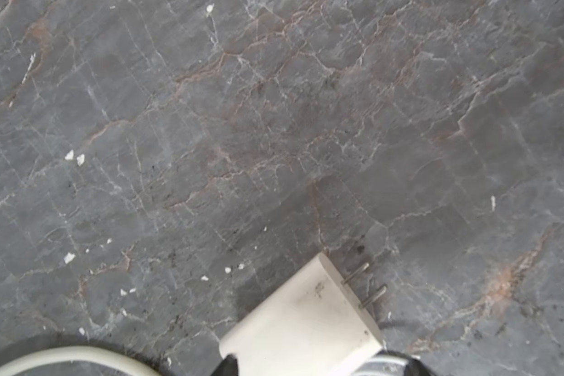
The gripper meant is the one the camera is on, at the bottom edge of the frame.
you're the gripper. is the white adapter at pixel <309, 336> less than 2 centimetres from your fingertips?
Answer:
no
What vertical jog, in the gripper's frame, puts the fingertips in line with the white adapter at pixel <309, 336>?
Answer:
down: 2.1 centimetres
